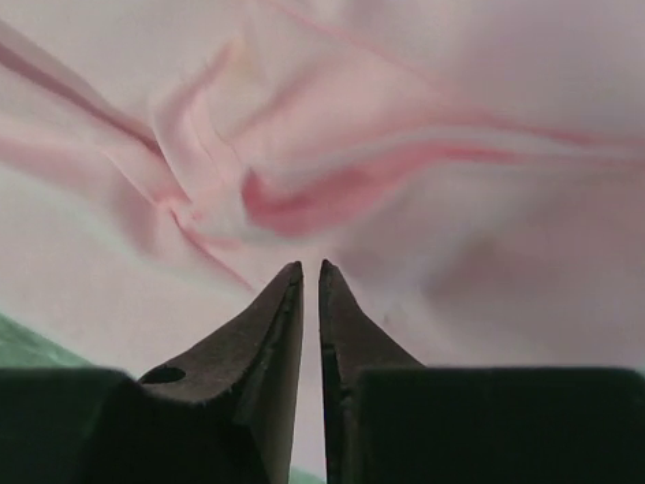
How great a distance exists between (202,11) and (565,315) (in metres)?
0.160

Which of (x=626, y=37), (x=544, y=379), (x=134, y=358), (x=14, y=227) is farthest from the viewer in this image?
(x=134, y=358)

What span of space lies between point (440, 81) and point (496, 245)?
6.0 centimetres

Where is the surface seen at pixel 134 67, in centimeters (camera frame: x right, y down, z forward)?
(-5.6, -5.2, 15.8)

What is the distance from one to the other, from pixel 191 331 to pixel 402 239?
86mm

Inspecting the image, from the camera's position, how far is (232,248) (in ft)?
0.579

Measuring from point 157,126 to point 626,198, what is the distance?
0.151 m

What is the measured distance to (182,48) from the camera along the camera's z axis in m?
0.154

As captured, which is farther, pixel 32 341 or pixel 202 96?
pixel 32 341

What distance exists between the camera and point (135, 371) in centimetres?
21.4

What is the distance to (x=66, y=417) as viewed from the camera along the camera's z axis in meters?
0.035

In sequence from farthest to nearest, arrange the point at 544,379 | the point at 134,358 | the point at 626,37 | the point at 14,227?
the point at 134,358 → the point at 14,227 → the point at 626,37 → the point at 544,379

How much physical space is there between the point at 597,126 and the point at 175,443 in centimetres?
15.5

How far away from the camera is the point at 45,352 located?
222 millimetres

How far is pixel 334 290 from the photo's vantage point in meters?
0.122

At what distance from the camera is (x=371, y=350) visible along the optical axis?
0.288 feet

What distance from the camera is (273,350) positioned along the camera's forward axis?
10.3 cm

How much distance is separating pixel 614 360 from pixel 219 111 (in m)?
0.172

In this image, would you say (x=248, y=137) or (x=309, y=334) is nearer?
(x=248, y=137)

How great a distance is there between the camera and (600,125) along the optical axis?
0.159m

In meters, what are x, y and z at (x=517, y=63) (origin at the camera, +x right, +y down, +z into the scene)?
(0.056, -0.052, 0.152)

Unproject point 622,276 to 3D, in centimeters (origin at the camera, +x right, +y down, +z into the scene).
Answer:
(10.6, 1.2, 18.9)

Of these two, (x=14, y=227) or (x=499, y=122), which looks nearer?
(x=499, y=122)
